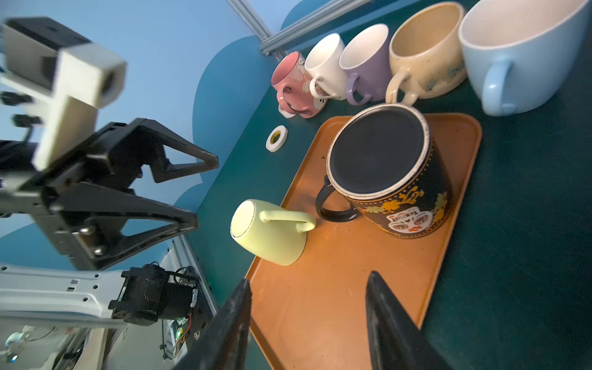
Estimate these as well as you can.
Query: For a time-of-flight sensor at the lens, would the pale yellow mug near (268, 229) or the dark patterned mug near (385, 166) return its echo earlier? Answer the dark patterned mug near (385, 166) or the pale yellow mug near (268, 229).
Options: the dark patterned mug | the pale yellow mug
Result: the dark patterned mug
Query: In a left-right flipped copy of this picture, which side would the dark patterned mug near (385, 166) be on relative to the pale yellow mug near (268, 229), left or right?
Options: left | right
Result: left
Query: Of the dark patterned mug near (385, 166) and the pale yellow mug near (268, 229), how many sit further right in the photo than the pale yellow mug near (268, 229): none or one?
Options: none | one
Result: one
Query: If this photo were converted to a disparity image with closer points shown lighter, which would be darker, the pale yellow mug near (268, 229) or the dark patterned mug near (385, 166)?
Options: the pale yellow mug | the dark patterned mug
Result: the pale yellow mug
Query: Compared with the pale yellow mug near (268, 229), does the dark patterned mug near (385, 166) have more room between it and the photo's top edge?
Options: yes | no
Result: no
